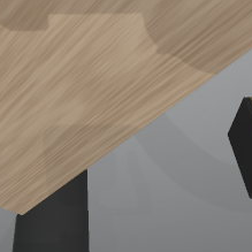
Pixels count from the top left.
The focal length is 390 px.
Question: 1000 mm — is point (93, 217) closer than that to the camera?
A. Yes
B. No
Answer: B.

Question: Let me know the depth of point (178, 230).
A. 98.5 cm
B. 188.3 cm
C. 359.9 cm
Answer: B.

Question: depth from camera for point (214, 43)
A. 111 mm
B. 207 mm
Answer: B.

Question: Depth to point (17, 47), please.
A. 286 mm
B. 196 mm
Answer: B.

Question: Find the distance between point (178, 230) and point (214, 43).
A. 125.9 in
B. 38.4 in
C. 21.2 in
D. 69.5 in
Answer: D.

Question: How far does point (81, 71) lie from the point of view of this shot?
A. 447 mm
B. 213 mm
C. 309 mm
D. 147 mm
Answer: B.

